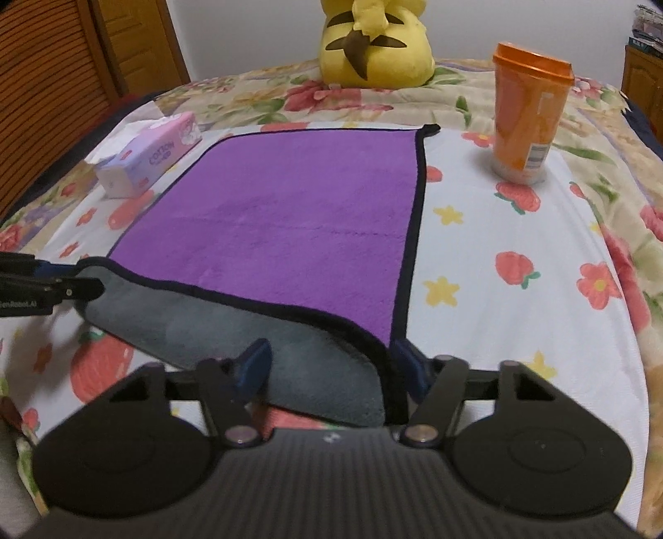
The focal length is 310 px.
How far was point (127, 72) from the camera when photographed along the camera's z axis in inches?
42.65

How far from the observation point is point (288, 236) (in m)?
0.242

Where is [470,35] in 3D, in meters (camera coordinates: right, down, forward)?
(0.661, -1.150, 1.044)

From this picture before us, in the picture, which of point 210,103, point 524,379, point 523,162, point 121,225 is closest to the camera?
point 524,379

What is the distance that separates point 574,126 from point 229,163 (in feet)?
1.953

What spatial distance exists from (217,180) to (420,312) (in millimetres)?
265

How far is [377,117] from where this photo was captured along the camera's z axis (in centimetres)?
43.9

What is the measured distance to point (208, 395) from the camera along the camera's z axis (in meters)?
0.071

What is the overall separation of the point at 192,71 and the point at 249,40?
476mm

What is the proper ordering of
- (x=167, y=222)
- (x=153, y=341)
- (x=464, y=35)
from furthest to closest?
(x=464, y=35) > (x=167, y=222) > (x=153, y=341)

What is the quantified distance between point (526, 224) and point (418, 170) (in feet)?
0.386

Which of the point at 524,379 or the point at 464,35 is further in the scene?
the point at 464,35

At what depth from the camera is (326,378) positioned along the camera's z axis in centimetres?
14.2

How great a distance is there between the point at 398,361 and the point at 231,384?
0.067 meters

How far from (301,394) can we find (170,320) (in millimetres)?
105

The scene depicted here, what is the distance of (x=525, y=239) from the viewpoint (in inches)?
8.45

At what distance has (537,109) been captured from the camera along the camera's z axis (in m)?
0.195

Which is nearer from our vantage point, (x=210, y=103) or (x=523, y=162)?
(x=523, y=162)

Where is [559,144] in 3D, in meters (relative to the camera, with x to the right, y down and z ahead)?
(0.341, -0.195, 0.342)

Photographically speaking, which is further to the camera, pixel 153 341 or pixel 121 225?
pixel 121 225

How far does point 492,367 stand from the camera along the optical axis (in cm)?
15.3

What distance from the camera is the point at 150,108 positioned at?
1.195ft

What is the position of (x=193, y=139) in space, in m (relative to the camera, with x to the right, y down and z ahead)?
(-0.223, -0.210, 0.418)
